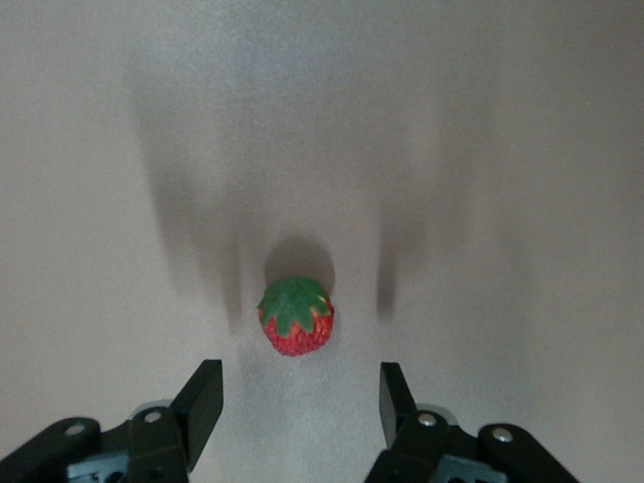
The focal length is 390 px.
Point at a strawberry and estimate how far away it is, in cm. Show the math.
Location: (296, 311)
Edges: (279, 280), (313, 349)
Apparent size = sqrt((313 - 279)**2 + (349 - 280)**2) = 77 px
Real size ~ 3.2 cm
Depth = focal length * real size / apparent size = 390 * 3.2 / 77 = 16.2 cm
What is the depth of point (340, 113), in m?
0.157
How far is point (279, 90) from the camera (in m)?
0.154
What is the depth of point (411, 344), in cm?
18.4
